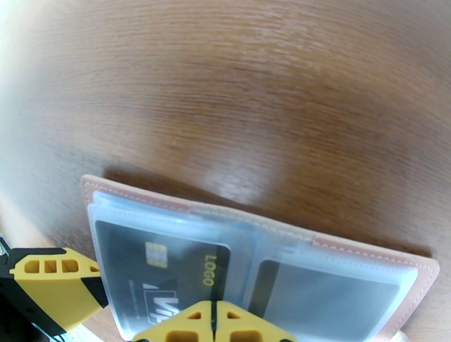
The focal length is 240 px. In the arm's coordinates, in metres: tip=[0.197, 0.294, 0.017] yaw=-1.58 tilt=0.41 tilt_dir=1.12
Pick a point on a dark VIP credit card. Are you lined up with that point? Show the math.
Dark VIP credit card: pixel (158, 274)
Spot straight below the gripper: (231, 295)
Offset right in the picture ≈ -0.028 m
Offset up in the picture ≈ 0.012 m
Picture right, in the arm's axes = (cos(yaw), sin(yaw)) = (cos(-1.58), sin(-1.58)) = (-0.009, -1.000)
Picture up, in the arm's axes = (-sin(yaw), cos(yaw)) = (1.000, -0.009)
Move = offset right * picture right + offset up * picture up = -0.028 * (-0.009, -1.000) + 0.012 * (1.000, -0.009) = (0.012, 0.028) m
Target = tip + move = (0.197, 0.294) + (0.012, 0.028) = (0.209, 0.322) m
Length of the move = sqrt(0.012^2 + 0.028^2) = 0.030 m
Lined up (within 0.02 m)? 0.030 >= 0.02, so no
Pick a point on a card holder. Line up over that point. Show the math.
Card holder: pixel (326, 287)
Spot straight below the gripper: (231, 295)
Offset right in the picture ≈ 0.038 m
Offset up in the picture ≈ 0.015 m
Picture right, in the arm's axes = (cos(yaw), sin(yaw)) = (cos(-1.58), sin(-1.58)) = (-0.009, -1.000)
Picture up, in the arm's axes = (-sin(yaw), cos(yaw)) = (1.000, -0.009)
Move = offset right * picture right + offset up * picture up = 0.038 * (-0.009, -1.000) + 0.015 * (1.000, -0.009) = (0.015, -0.038) m
Target = tip + move = (0.197, 0.294) + (0.015, -0.038) = (0.212, 0.256) m
Length of the move = sqrt(0.015^2 + (-0.038)^2) = 0.041 m
Lined up already (within 0.02 m)? 0.041 >= 0.02, so no
